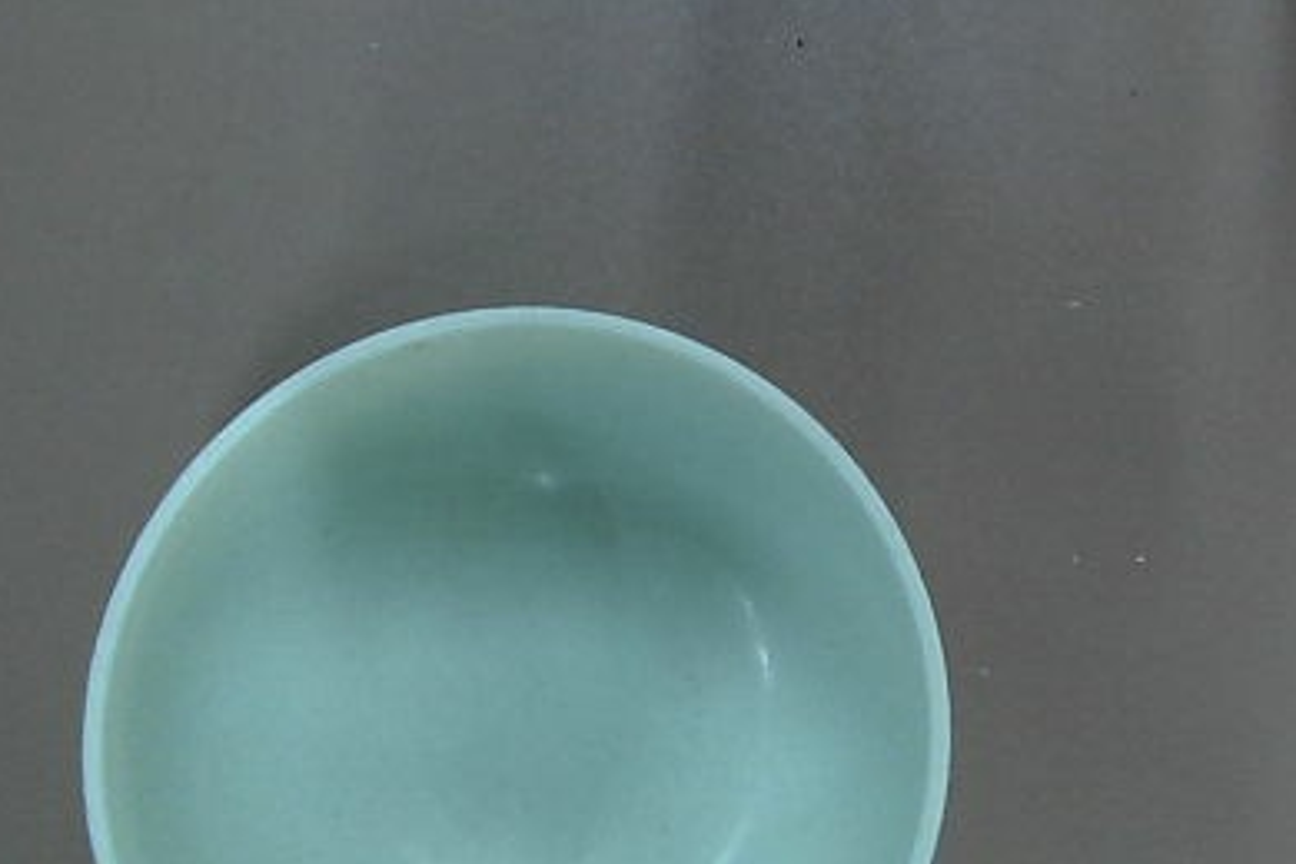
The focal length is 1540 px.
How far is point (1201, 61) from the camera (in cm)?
32.0
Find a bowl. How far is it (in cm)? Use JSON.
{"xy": [520, 706], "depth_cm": 29.2}
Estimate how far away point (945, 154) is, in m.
0.315
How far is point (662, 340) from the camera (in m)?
0.252
